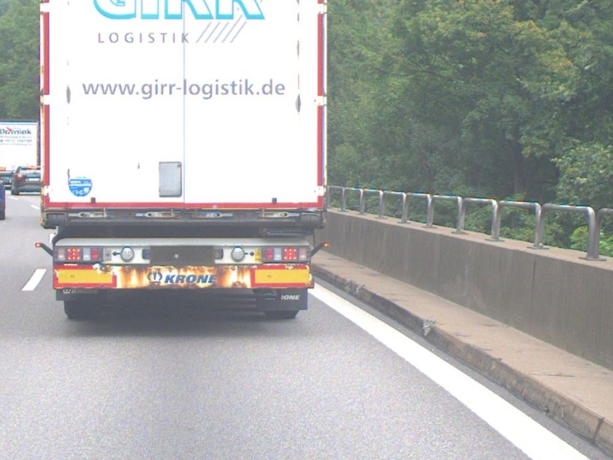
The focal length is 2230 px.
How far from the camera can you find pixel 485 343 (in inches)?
705

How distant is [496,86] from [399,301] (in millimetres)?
30373

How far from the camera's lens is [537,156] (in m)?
57.1

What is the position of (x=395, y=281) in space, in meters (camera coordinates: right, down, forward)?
(1.12, 0.64, 28.01)

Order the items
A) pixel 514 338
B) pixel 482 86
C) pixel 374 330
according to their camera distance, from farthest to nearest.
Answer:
pixel 482 86 → pixel 374 330 → pixel 514 338

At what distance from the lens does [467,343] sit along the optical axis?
61.9 feet

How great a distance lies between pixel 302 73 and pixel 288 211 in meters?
1.18

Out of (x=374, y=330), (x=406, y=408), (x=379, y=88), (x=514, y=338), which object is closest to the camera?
(x=406, y=408)

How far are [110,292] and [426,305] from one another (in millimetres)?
4551

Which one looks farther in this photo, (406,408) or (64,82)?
(64,82)

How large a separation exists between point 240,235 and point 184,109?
12.7ft

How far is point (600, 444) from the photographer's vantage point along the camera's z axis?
1239 cm

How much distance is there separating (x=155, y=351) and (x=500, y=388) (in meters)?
3.99

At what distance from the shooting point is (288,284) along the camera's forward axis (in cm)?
1943

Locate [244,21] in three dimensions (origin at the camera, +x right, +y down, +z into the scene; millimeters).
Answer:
(-537, -1784, 19136)

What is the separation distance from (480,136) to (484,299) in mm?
37841

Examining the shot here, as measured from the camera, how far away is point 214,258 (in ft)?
64.4

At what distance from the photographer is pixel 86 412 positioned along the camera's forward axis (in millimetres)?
14131

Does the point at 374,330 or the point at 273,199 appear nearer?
the point at 273,199

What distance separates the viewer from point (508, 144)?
62228 mm

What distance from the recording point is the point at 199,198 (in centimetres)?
1920

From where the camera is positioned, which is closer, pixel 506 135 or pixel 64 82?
pixel 64 82

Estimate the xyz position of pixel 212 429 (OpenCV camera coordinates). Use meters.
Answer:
(-0.55, 1.17, 13.10)
